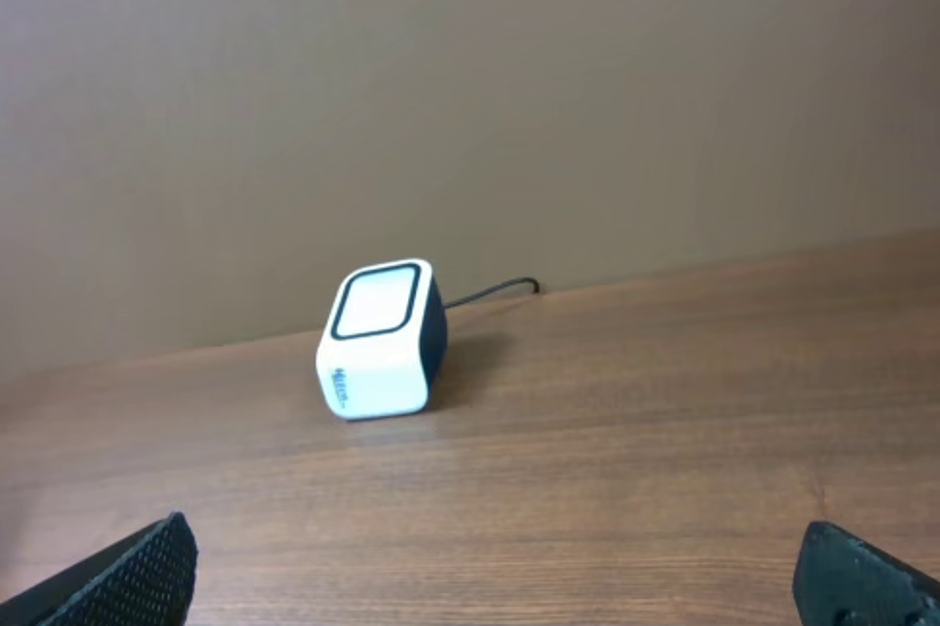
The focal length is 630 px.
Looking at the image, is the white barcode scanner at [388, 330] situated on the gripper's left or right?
left
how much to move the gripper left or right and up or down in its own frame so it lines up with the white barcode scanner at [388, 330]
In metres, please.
left 0.087 metres, down 0.140 metres
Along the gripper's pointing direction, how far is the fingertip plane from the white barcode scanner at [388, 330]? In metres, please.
0.372 metres
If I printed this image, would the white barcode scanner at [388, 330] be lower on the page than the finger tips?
no
